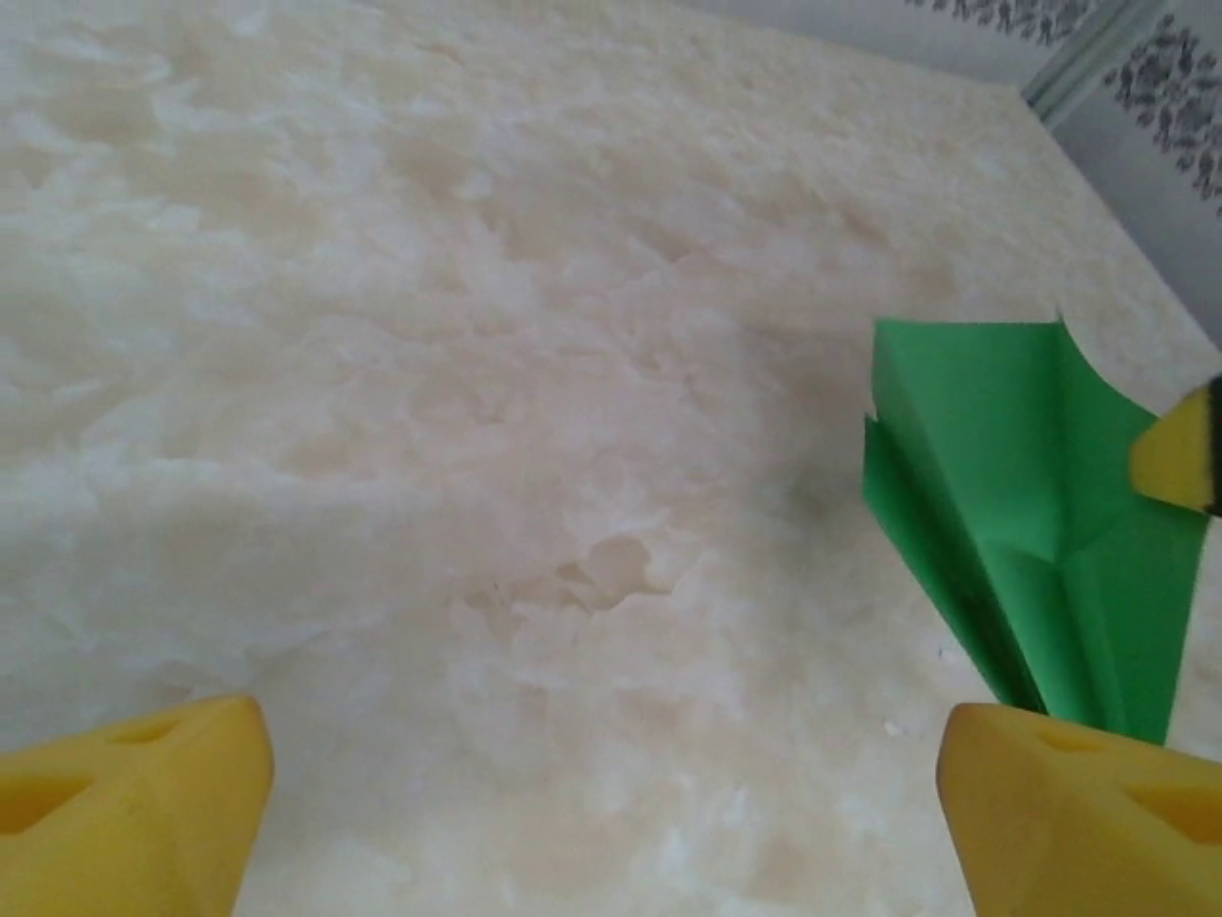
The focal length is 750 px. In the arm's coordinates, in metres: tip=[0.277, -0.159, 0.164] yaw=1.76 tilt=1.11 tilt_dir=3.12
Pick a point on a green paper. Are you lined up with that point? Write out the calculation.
Green paper: pixel (1058, 574)
Where the gripper would land if lowered straight down: (390, 871)
Gap right in the picture ≈ 0.181 m
Gap up in the picture ≈ 0.083 m
Picture right, in the arm's axes = (cos(yaw), sin(yaw)) = (cos(1.76), sin(1.76)) = (-0.188, 0.982)
Picture up, in the arm's axes = (-sin(yaw), cos(yaw)) = (-0.982, -0.188)
Move = gap right × picture right + gap up × picture up = 0.181 × (-0.188, 0.982) + 0.083 × (-0.982, -0.188) = (-0.116, 0.162) m
Goal = tip + move = (0.277, -0.159) + (-0.116, 0.162) = (0.161, 0.003) m
Length of the move = √((-0.116)² + 0.162²) = 0.199 m
Lined up (within 0.02 m)? 0.199 ≥ 0.02, so no
